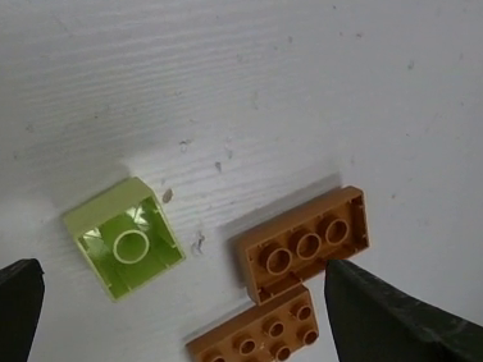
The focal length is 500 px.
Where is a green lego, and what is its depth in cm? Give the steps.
Position in the image: (121, 230)
Endpoints: (100, 194), (151, 278)
Size in pixels = √((151 − 100)² + (278 − 194)²) = 98 px
True size ≈ 3.6 cm
Distance from the camera = focal length × true size / size in pixels = 500 × 3.6 / 98 = 18.4 cm
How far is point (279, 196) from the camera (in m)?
0.22
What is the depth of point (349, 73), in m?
0.22
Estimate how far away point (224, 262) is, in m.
0.22
